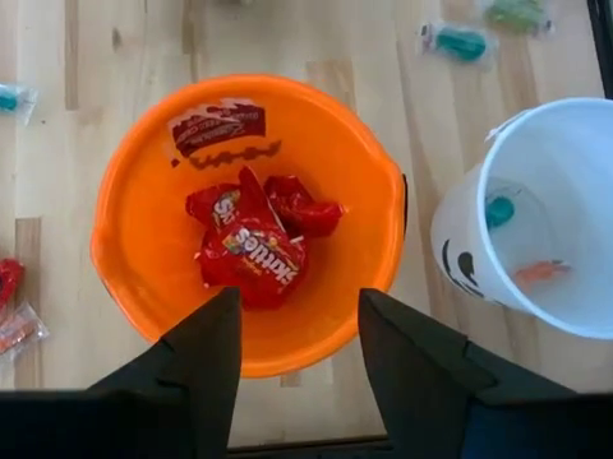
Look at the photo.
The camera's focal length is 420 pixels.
Question: Hit the white bucket @ (576, 160) from its left side, as seen in the image: would it move toward the picture's middle?
Answer: no

Question: Which side edge of the image is the white bucket @ (576, 160) not close to, left or right?
Answer: left

